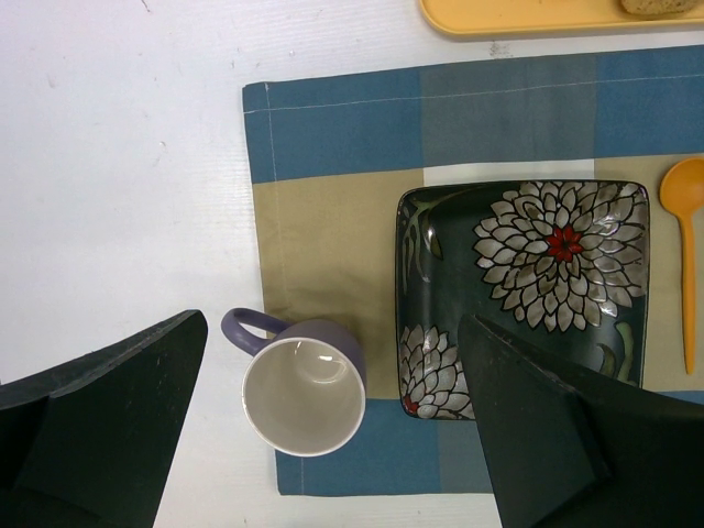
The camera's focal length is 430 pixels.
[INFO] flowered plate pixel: column 521, row 298
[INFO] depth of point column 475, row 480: 15 inches
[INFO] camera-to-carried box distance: not in view
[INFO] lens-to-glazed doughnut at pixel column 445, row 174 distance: glazed doughnut not found
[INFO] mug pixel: column 303, row 396
